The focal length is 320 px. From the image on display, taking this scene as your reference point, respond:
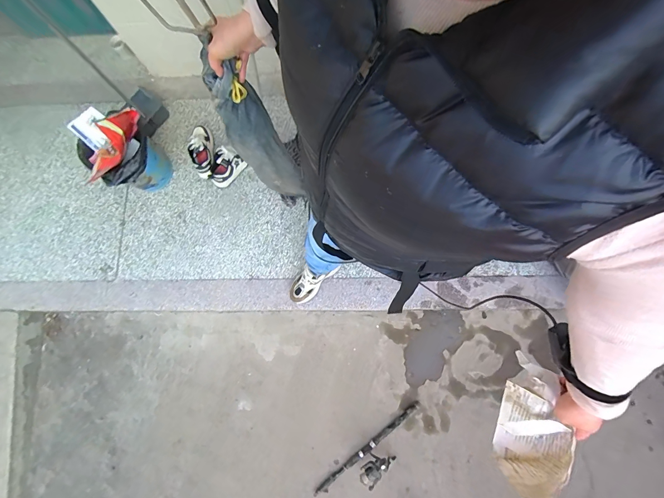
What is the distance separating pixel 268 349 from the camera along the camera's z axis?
1.387 metres

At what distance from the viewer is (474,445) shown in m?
1.314

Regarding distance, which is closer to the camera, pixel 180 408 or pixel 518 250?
pixel 518 250

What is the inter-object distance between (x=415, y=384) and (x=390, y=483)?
400 mm

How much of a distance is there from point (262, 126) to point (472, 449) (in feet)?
4.749

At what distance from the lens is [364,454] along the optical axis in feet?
4.264

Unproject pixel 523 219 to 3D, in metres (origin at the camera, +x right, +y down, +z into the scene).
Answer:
(0.105, -0.016, 0.174)

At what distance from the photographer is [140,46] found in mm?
1313

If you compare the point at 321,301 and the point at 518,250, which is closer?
the point at 518,250

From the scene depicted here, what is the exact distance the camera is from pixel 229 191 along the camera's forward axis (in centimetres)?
139.3

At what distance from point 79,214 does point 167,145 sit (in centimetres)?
48.1

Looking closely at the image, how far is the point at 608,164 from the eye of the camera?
13.8cm

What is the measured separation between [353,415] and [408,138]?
1.382 m

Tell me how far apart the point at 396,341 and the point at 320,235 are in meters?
1.054

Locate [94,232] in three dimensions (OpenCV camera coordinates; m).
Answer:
(-1.022, -0.073, 1.375)

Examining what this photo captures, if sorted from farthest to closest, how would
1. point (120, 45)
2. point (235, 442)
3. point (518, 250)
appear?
point (120, 45) > point (235, 442) > point (518, 250)

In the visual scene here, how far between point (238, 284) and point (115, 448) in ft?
2.823

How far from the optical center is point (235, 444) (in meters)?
1.336

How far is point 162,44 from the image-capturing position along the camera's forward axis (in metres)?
1.356

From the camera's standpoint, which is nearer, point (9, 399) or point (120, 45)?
point (9, 399)

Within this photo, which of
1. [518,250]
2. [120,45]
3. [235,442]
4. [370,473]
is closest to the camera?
[518,250]

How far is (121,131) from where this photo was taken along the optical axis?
1.091 meters

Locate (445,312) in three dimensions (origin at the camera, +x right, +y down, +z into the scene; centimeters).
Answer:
(50.5, 28.4, 142.0)
